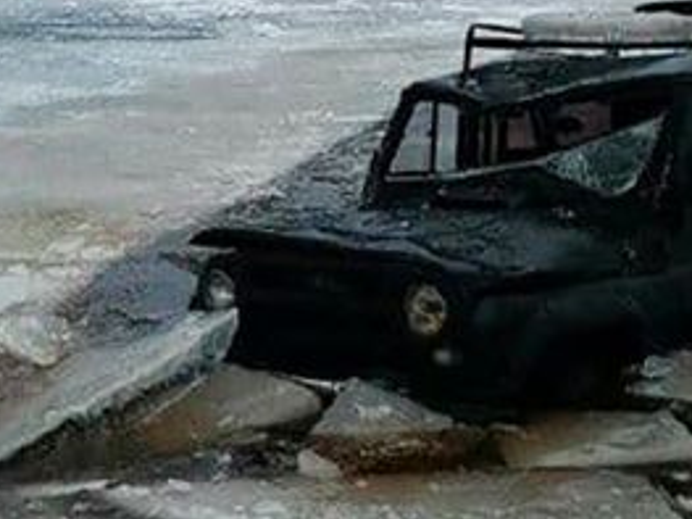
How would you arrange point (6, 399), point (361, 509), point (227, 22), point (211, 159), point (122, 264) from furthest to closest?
point (227, 22), point (211, 159), point (122, 264), point (6, 399), point (361, 509)

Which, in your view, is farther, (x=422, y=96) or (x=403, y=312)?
(x=422, y=96)

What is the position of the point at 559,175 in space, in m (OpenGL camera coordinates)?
(0.97, 0.38, -8.37)

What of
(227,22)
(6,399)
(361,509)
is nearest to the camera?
(361,509)

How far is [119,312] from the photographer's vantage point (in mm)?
9830

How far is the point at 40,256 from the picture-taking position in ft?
36.0

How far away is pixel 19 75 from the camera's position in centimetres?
1968

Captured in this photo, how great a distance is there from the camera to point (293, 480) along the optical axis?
706 centimetres

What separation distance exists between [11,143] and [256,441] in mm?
8101

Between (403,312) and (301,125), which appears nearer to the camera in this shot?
(403,312)

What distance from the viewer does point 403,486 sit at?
22.8 ft

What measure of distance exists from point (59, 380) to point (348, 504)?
205 centimetres

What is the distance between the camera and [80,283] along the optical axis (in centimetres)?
1040

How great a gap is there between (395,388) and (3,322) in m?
2.66

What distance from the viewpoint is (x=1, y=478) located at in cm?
714

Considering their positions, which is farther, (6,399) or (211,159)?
(211,159)

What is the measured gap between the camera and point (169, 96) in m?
18.0

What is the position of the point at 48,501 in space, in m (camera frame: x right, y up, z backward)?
(-1.11, -0.90, -6.82)

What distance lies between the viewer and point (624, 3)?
27523mm

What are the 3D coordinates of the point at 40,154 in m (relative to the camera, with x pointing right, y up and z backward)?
(-2.43, 0.84, -14.61)

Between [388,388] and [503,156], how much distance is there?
61.4 inches

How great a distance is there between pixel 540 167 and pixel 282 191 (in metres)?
4.72

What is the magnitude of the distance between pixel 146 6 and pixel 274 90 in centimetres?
1000
